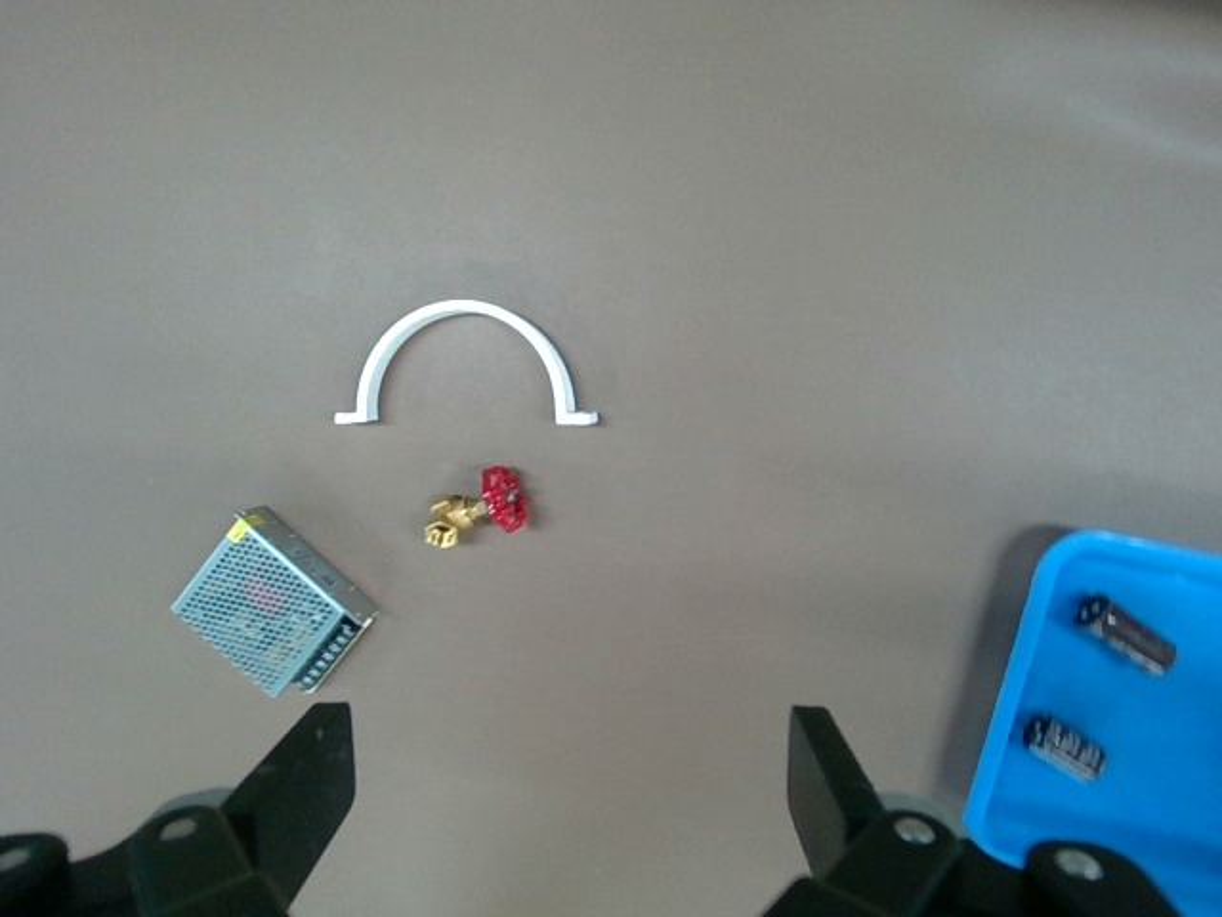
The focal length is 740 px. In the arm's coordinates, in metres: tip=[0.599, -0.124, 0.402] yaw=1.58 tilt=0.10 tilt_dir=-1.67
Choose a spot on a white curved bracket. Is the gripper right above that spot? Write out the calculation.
White curved bracket: at (417, 319)
Going straight down, the gripper lands at: (656, 506)
Error right in the picture ≈ -0.176 m
Error up in the picture ≈ 0.144 m
Picture right, in the arm's axes = (cos(yaw), sin(yaw)) = (cos(1.58), sin(1.58)) = (-0.009, 1.000)
Picture up, in the arm's axes = (-sin(yaw), cos(yaw)) = (-1.000, -0.009)
Move = error right × picture right + error up × picture up = -0.176 × (-0.009, 1.000) + 0.144 × (-1.000, -0.009) = (-0.142, -0.177) m
Goal = tip + move = (0.599, -0.124) + (-0.142, -0.177) = (0.457, -0.301) m
Length of the move = √((-0.142)² + (-0.177)²) = 0.227 m
Lined up (within 0.02 m)? 0.227 ≥ 0.02, so no
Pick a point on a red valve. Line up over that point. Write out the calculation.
Red valve: at (506, 501)
Going straight down, the gripper lands at: (656, 506)
Error right in the picture ≈ -0.108 m
Error up in the picture ≈ 0.009 m
Picture right, in the arm's axes = (cos(yaw), sin(yaw)) = (cos(1.58), sin(1.58)) = (-0.009, 1.000)
Picture up, in the arm's axes = (-sin(yaw), cos(yaw)) = (-1.000, -0.009)
Move = error right × picture right + error up × picture up = -0.108 × (-0.009, 1.000) + 0.009 × (-1.000, -0.009) = (-0.008, -0.108) m
Goal = tip + move = (0.599, -0.124) + (-0.008, -0.108) = (0.591, -0.232) m
Length of the move = √((-0.008)² + (-0.108)²) = 0.108 m
Already lined up (within 0.02 m)? 0.108 ≥ 0.02, so no
